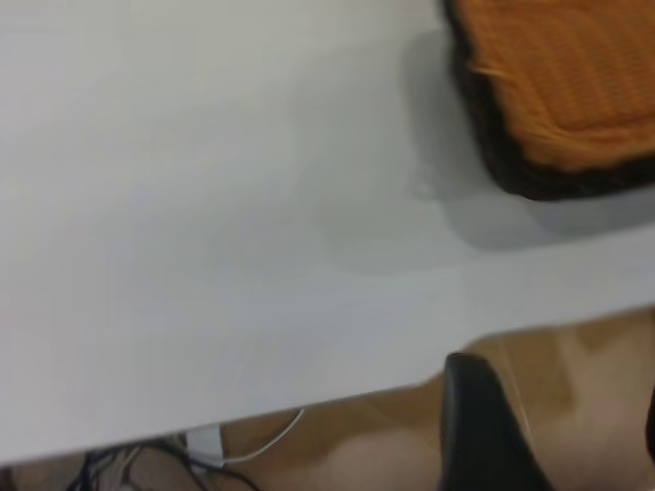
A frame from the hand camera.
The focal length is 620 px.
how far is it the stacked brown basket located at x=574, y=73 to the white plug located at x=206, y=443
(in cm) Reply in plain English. The Euclidean distance from the stacked brown basket located at x=574, y=73 to the white plug located at x=206, y=443 measures 98.6 cm.
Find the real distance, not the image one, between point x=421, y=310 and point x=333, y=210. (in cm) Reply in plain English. The real-world distance between point x=421, y=310 and point x=333, y=210 is approximately 10.5 cm.
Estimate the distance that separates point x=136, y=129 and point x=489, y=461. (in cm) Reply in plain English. As the crow flies, point x=136, y=129 to point x=489, y=461 is 48.2 cm.
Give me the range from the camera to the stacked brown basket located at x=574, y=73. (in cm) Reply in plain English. From the lens, the stacked brown basket located at x=574, y=73 is about 47.2 cm away.
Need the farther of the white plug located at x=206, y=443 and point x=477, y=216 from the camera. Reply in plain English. Ranking the white plug located at x=206, y=443 and point x=477, y=216 by depth, the farther comes out as the white plug located at x=206, y=443.
